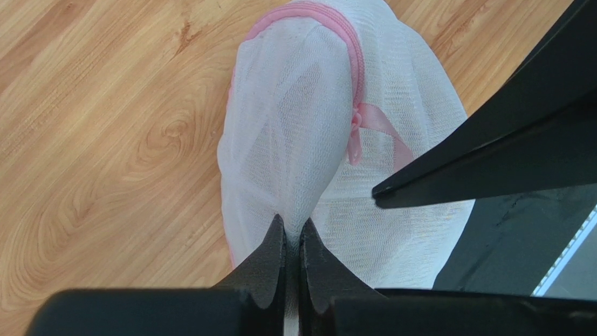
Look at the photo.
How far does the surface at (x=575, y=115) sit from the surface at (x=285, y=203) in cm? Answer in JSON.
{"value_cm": 8.9}
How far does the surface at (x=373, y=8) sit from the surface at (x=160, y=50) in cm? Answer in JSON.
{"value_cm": 14.9}
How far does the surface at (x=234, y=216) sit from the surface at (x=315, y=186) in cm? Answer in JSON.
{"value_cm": 6.3}
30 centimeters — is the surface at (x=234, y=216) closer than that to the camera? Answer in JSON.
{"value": true}
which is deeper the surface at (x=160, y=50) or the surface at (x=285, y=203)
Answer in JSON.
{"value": "surface at (x=160, y=50)"}
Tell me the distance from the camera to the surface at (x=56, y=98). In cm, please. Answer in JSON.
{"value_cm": 22.5}
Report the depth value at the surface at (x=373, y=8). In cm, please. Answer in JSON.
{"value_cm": 16.3}
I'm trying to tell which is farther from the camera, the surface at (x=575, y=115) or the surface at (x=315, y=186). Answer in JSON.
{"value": "surface at (x=315, y=186)"}
